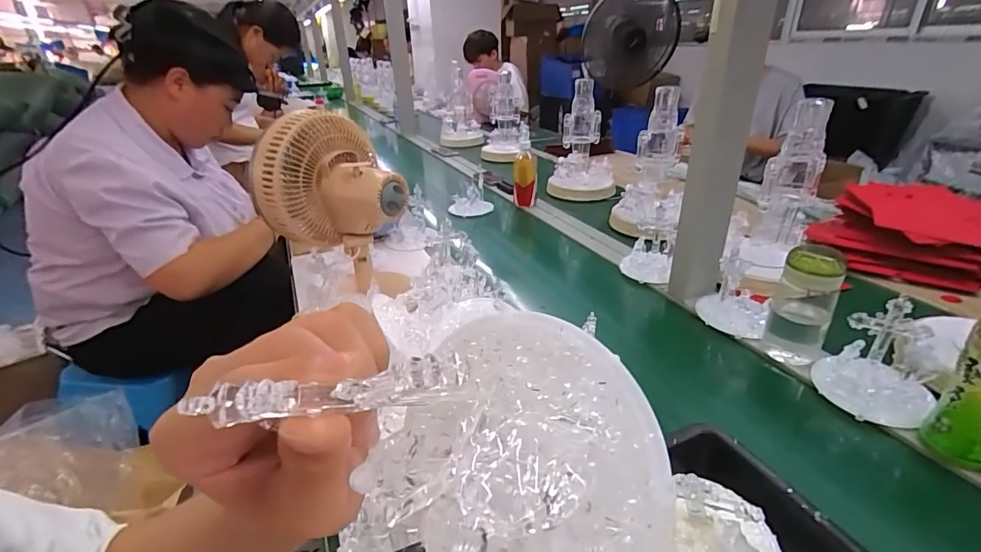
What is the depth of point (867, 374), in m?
0.524
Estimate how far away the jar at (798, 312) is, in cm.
66.0
